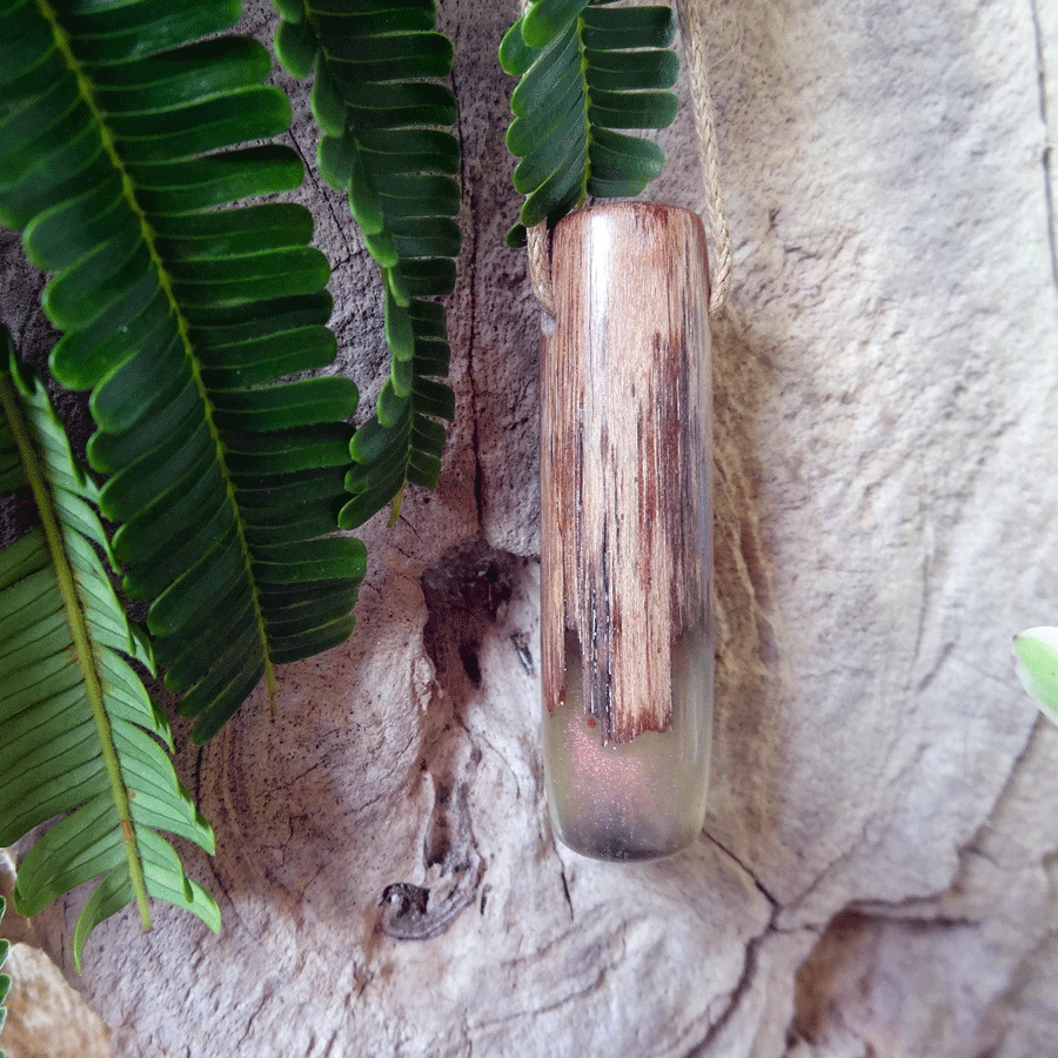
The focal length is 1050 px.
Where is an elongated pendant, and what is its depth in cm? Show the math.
Pixel: (625, 531)
Edges: (625, 202), (625, 856)
Apparent span = 856 - 202 = 654 px
True span ≈ 5.0 cm
Depth = focal length · true span / apparent span = 1050 · 5.0 / 654 = 8.0 cm
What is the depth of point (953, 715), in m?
0.093
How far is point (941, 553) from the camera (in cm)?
9.1
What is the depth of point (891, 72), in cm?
8.6
